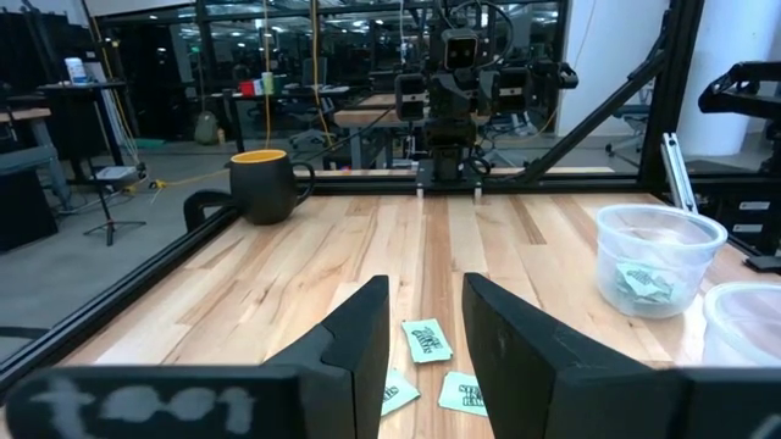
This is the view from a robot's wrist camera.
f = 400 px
distance from camera to the green-and-white packet at (430,348)? Give it in centimeters.
35.2 centimeters
The green-and-white packet at (430,348) — how wide is it in reality? Give it in centimeters.
3.3 centimeters
